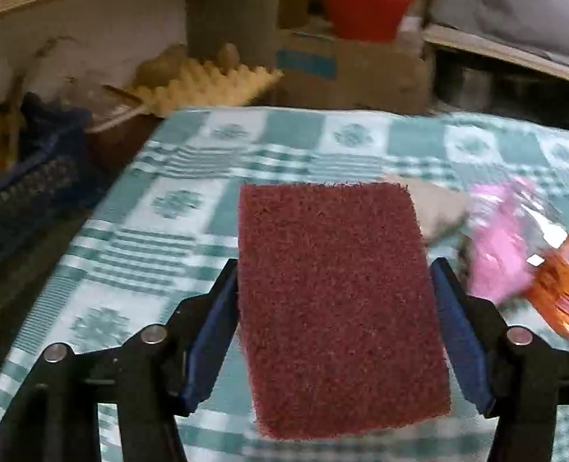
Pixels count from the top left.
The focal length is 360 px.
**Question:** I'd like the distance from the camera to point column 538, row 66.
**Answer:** 59.5 centimeters

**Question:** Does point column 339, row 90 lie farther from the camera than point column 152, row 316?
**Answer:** Yes

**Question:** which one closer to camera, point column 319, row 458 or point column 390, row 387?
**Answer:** Point column 390, row 387

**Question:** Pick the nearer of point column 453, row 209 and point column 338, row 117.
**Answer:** Point column 453, row 209

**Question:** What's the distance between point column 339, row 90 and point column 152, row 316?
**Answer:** 67.7 centimeters

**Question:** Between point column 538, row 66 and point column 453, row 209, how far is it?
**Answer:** 62.4 centimeters

